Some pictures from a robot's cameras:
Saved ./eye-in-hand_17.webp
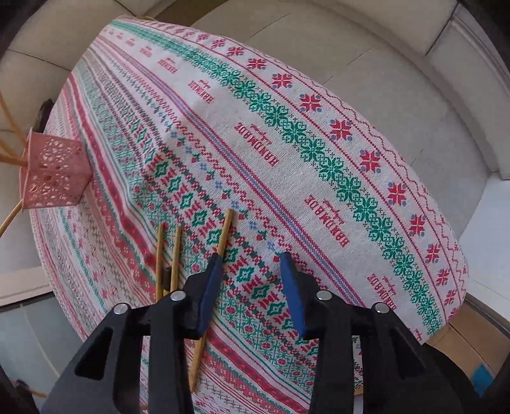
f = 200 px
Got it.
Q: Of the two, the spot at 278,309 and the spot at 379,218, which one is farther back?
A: the spot at 278,309
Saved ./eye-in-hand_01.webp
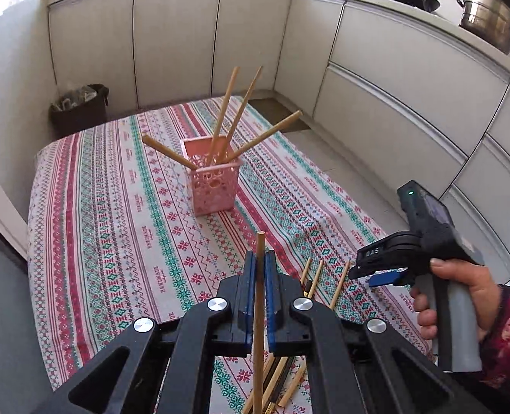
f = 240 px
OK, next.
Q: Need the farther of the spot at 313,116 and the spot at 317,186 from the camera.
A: the spot at 313,116
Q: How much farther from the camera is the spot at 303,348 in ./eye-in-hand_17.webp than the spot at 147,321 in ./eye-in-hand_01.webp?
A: 5.7 centimeters
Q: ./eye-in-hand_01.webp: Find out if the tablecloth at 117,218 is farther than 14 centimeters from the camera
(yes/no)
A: yes
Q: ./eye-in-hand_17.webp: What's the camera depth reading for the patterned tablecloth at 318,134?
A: 11.7 centimeters
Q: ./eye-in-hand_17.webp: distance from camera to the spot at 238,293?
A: 13.6 centimeters
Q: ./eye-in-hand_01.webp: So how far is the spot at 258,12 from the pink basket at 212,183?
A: 110.6 centimeters
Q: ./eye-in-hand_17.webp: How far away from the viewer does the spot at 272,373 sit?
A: 13.1 centimeters
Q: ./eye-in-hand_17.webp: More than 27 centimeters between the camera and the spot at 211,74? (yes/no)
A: no
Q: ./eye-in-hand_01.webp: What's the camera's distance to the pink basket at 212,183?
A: 32.6 centimeters
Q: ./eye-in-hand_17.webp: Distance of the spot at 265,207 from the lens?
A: 12.9 centimeters
